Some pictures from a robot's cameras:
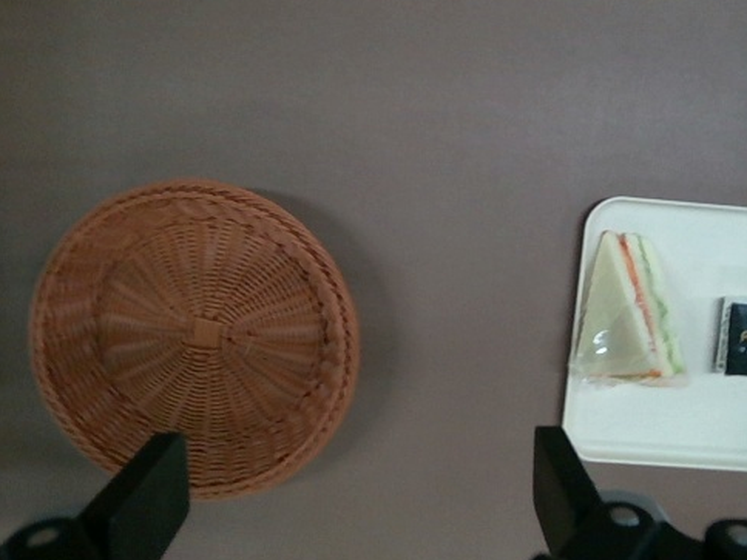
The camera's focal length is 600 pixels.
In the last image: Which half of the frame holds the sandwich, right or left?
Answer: Right.
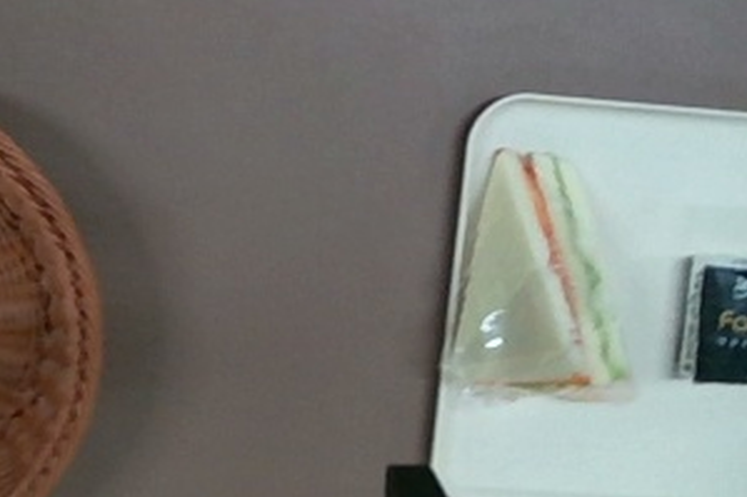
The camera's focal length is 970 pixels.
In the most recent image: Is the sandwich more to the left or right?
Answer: Right.
